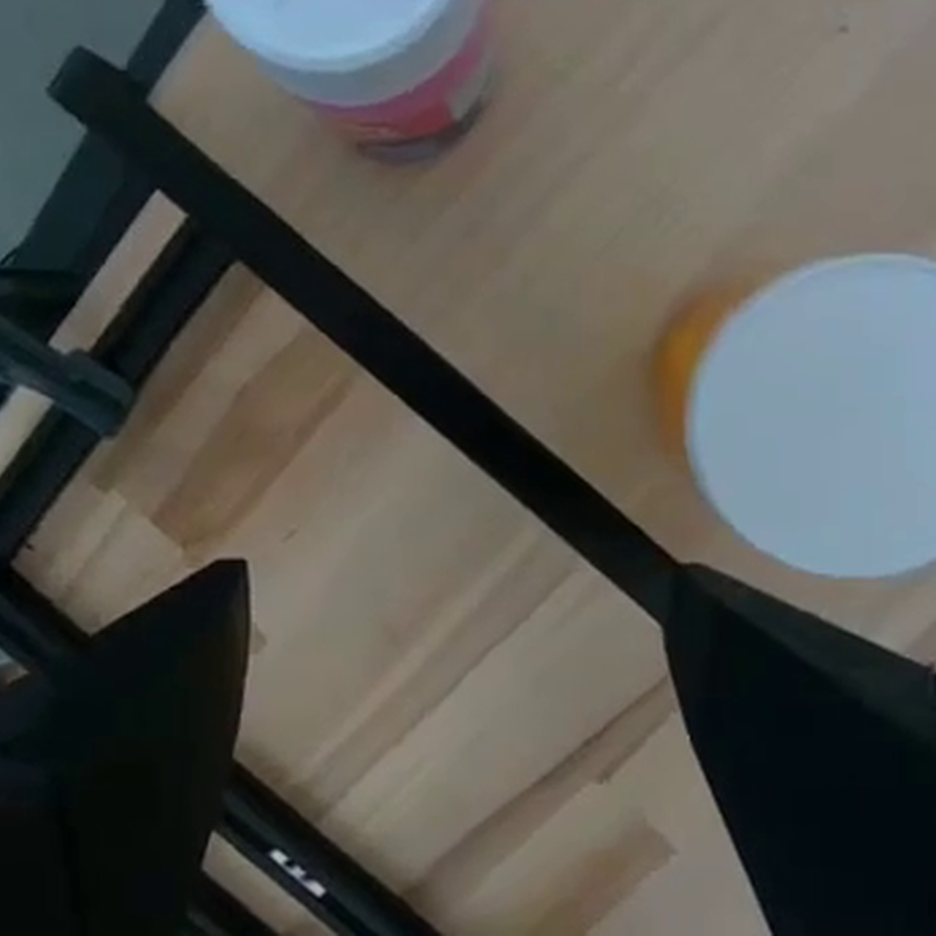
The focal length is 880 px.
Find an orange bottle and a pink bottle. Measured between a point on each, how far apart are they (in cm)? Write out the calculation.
Orange bottle: pixel (853, 409), depth ≈ 11.9 cm
Pink bottle: pixel (382, 58), depth ≈ 11.1 cm
Gap across the image ≈ 7.8 cm
Depth gap = 11.9 − 11.1 = 0.8 cm
Distance = √(gap across the image² + depth gap²) = √(7.8² + 0.8²) = 7.8 cm
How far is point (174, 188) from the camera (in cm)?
16.1
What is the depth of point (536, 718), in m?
0.358
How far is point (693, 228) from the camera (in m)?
0.180
